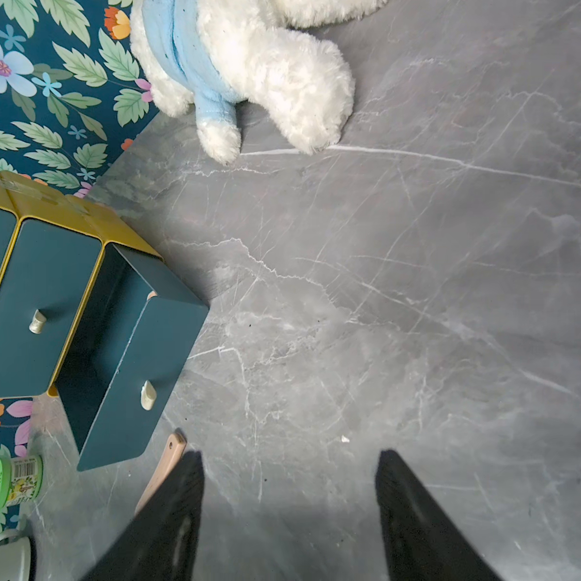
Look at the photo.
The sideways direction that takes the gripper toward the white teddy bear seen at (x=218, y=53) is left.
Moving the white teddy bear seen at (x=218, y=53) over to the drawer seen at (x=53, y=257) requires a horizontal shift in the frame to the left.
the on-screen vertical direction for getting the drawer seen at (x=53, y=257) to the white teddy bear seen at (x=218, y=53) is up
